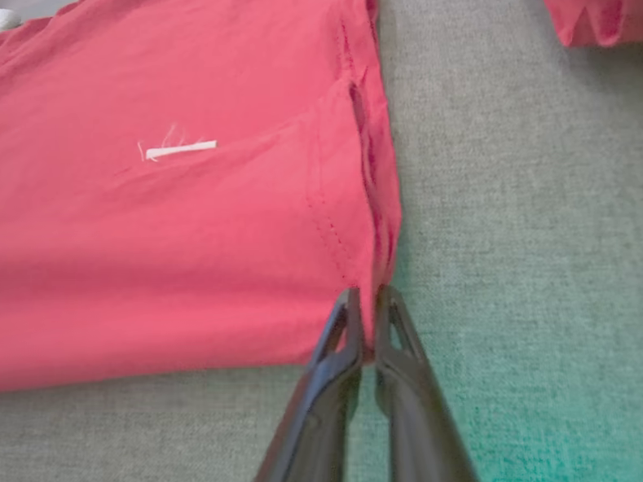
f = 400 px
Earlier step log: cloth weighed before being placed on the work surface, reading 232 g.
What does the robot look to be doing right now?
It looks to be handling a red cloth by its corner, probably to fold or straighten it.
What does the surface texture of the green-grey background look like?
It has a fine, speckled, woven-looking texture.
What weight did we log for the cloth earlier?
232 g
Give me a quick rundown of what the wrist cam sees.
A folded red cloth lies on a green-grey surface, with a small white strip and loose threads on it. Two dark gripper fingers come in from the bottom and meet at the cloth's corner. Another bit of red fabric shows at the top right.
which is deeper the garment at [86, 228] or the surface at [597, 270]
Use a full sentence.
Between the garment at [86, 228] and the surface at [597, 270], the more distant from the lens is the garment at [86, 228].
Who's farther from the camera here, the surface at [194, 349] or the small white tag at [181, 151]? Use a full sentence.
From the camera's viewpoint, the farther of the surface at [194, 349] and the small white tag at [181, 151] is the small white tag at [181, 151].
Estimate the distance from the camera to the surface at [256, 328]. Use a full sentence.
From where the picture was taken, the surface at [256, 328] is about 115 millimetres away.
